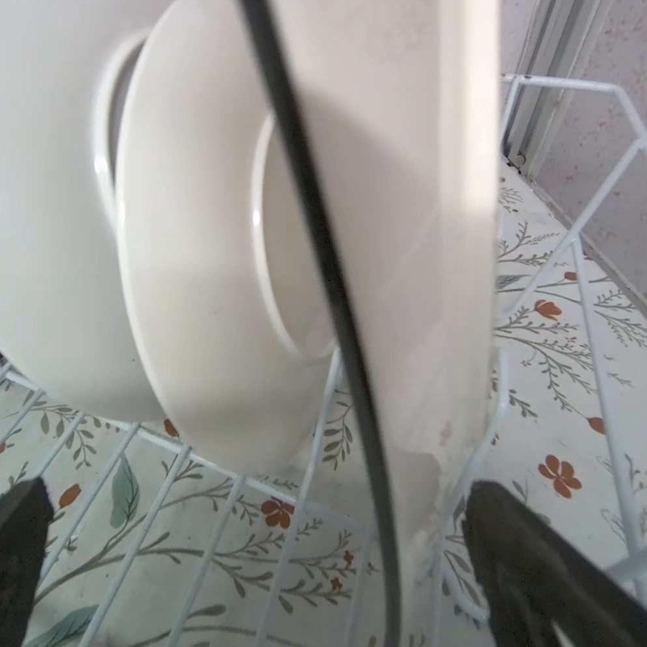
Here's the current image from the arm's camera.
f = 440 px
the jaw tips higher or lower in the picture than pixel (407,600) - higher
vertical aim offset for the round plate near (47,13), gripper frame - up 9.0 cm
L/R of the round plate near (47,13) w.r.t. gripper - left
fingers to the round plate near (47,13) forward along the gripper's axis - 8.9 cm
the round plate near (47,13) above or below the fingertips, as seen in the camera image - above
